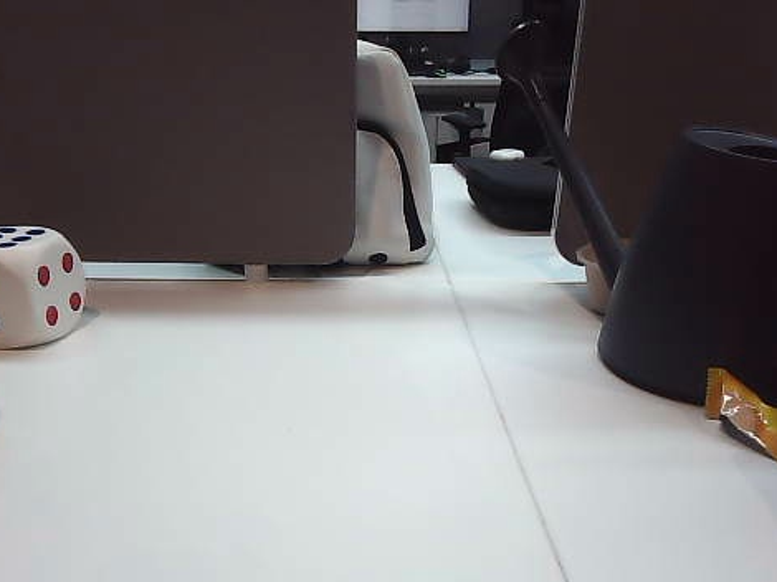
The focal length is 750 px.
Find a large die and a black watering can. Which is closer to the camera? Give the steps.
Large die: pixel (12, 280), depth ≈ 57.7 cm
Black watering can: pixel (710, 285), depth ≈ 51.2 cm
Comparison: 51.2 < 57.7
Answer: black watering can
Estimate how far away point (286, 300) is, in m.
0.725
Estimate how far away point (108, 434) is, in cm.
48.7
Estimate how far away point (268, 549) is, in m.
0.382
